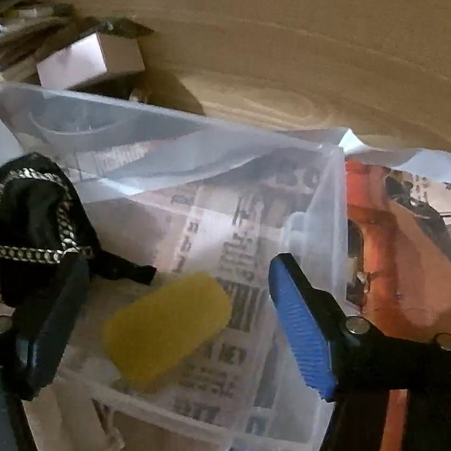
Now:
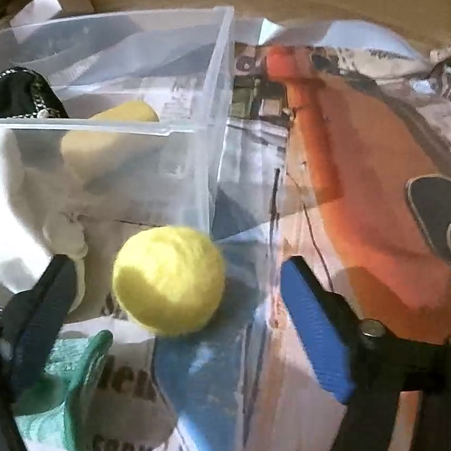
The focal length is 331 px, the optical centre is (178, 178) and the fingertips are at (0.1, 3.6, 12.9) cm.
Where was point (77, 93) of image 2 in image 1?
[112, 193]
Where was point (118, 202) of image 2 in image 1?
[162, 402]
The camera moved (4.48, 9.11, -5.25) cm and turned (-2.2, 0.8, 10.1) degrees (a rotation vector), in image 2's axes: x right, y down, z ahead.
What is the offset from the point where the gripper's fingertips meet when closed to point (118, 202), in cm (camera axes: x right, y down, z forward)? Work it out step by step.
In image 1: (162, 402)
Lens distortion: too large to triangulate
Depth by eye ~ 17.4 cm
Right of the camera = (x - centre x) * depth / focal length = (118 - 178) * 17.4 / 331 = -3.2 cm
Down from the camera = (y - centre y) * depth / focal length = (202 - 178) * 17.4 / 331 = 1.3 cm
From the fingertips = (right, down, depth) - fingertips = (-3.2, 1.3, 17.4) - (0.1, 3.6, 12.9) = (-3.3, -2.3, 4.5) cm
Between the fingers? no
